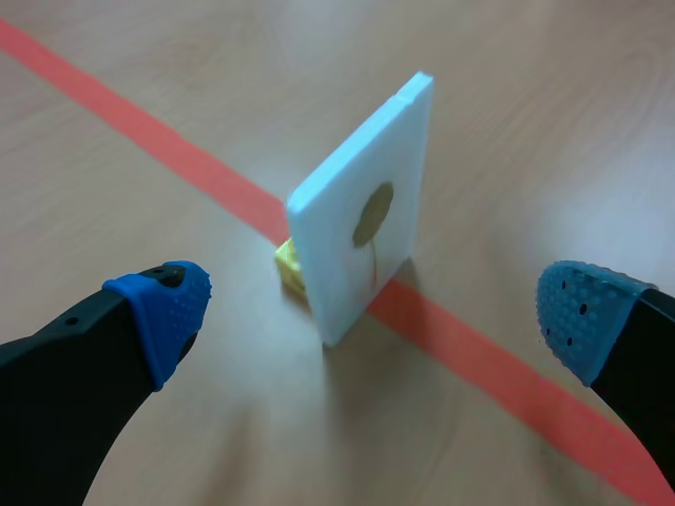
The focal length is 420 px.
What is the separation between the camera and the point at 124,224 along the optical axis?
18.3 cm

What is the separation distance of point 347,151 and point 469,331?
0.094 metres

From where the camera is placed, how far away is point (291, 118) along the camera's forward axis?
0.707 feet

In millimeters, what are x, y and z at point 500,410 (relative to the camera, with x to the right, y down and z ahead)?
(56, 52, 144)

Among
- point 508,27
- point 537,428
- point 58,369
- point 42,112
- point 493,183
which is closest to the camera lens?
point 58,369

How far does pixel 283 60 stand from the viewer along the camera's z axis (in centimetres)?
23.9

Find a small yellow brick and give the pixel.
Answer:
(290, 265)

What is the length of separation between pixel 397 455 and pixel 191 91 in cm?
20.8

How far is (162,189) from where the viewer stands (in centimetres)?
19.2

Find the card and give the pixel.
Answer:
[364, 221]

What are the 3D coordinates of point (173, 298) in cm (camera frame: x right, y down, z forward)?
(-3.8, 0.9, 9.4)

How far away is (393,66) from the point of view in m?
0.236

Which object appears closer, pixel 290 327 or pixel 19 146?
pixel 290 327

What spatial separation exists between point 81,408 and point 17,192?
0.556ft

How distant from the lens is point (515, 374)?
0.150 m

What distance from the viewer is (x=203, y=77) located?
0.232 meters

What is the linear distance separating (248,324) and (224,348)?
0.041 ft

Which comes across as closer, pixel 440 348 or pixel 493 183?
pixel 440 348

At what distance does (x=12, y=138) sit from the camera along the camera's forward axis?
209 millimetres
